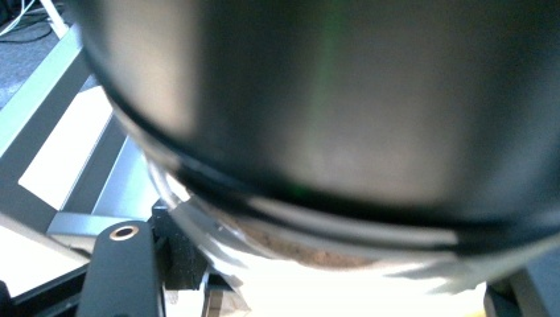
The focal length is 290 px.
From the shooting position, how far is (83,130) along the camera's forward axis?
0.330m
